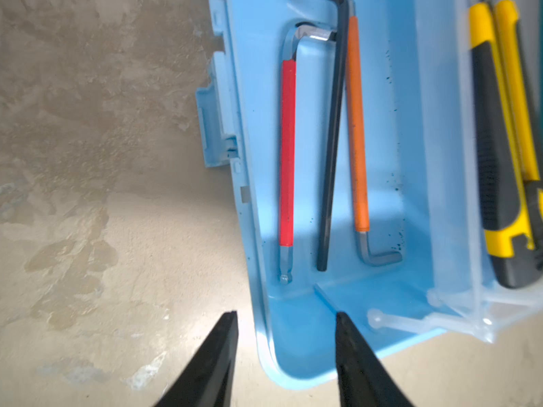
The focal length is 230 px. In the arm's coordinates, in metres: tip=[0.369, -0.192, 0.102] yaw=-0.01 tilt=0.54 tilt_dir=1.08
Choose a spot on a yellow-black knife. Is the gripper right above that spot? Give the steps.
Yellow-black knife: pixel (501, 175)
Spot straight below the gripper: (253, 268)
Error right in the image ≈ 0.118 m
Error up in the image ≈ 0.060 m
Image right, in the arm's axes = (cos(yaw), sin(yaw)) = (cos(-0.01), sin(-0.01)) = (1.000, -0.010)
Image up, in the arm's axes = (-sin(yaw), cos(yaw)) = (0.010, 1.000)
Move = error right · image right + error up · image up = 0.118 · (1.000, -0.010) + 0.060 · (0.010, 1.000) = (0.119, 0.059) m
Target = tip + move = (0.369, -0.192) + (0.119, 0.059) = (0.488, -0.133) m
Length of the move = √(0.119² + 0.059²) = 0.133 m
Lined up (within 0.02 m)? 0.133 ≥ 0.02, so no
